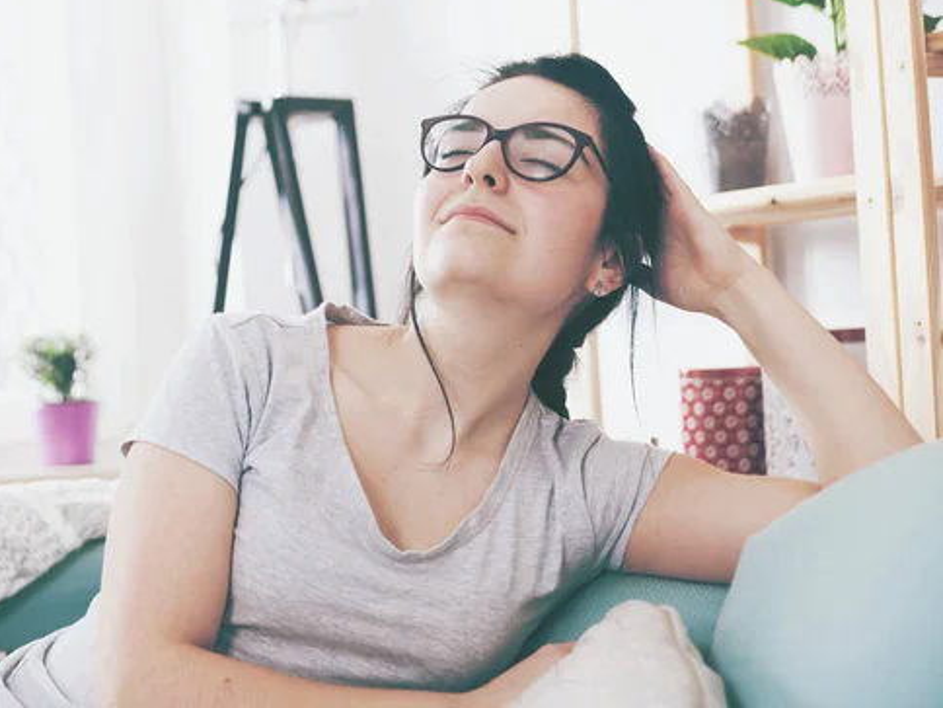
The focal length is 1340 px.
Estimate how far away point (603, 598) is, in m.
1.254
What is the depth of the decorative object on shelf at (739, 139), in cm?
192.1
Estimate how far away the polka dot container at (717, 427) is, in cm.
195.1
